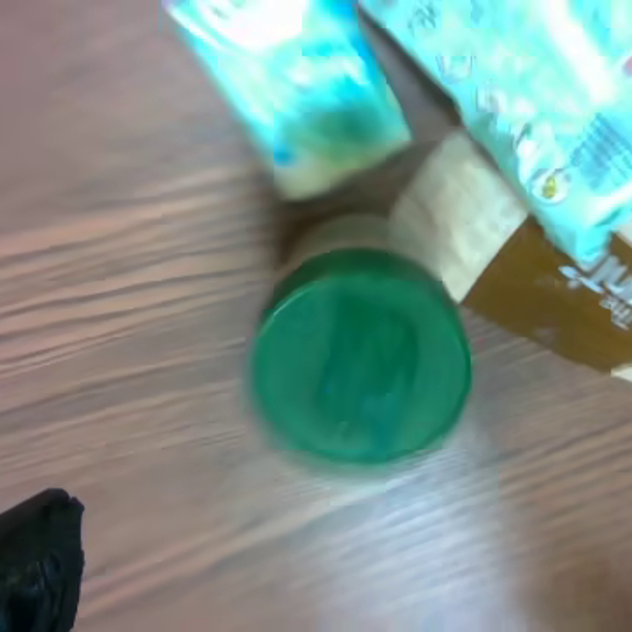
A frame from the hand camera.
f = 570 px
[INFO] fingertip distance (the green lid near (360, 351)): 3.2 in
